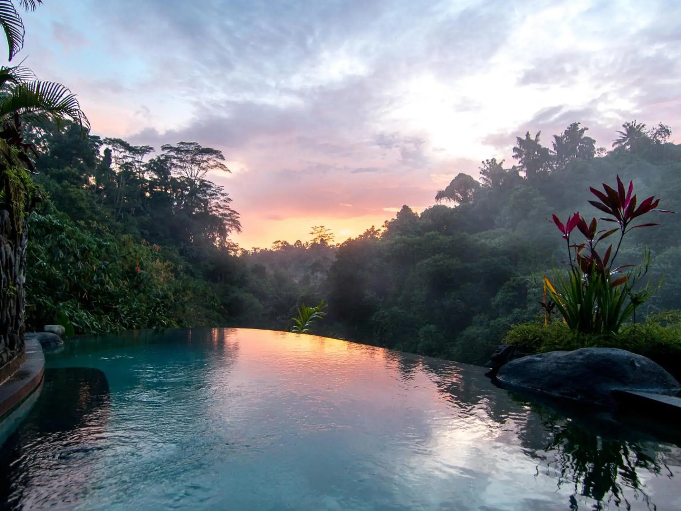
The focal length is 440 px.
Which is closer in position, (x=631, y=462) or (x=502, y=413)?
(x=631, y=462)

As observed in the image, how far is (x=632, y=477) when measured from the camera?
6.75ft

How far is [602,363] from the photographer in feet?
12.1

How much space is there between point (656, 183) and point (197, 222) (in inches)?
1085

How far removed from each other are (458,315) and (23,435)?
16585 millimetres

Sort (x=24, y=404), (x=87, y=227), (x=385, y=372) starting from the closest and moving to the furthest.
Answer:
(x=24, y=404) → (x=385, y=372) → (x=87, y=227)

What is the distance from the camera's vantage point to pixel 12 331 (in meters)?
3.17

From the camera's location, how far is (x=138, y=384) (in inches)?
137

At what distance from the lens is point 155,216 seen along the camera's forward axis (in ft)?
77.4

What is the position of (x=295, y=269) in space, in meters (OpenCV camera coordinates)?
(-4.45, 1.39, 42.74)

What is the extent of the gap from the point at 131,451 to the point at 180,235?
2374 centimetres

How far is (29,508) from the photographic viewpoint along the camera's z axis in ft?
4.89

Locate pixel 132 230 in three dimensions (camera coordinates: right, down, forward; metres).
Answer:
(-9.29, -1.12, 19.27)

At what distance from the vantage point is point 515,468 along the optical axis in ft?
6.82

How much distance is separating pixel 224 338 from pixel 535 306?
9798 mm

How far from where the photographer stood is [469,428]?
8.69 feet

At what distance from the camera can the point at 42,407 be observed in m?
2.74

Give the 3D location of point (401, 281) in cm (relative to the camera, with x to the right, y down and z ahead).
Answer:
(280, 121, 2083)

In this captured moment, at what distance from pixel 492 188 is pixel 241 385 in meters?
34.6

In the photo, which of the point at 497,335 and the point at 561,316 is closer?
the point at 561,316

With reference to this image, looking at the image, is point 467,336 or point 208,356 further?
point 467,336

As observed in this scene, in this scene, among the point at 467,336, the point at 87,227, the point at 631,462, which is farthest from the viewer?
the point at 467,336

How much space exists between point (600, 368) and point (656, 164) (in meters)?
36.4
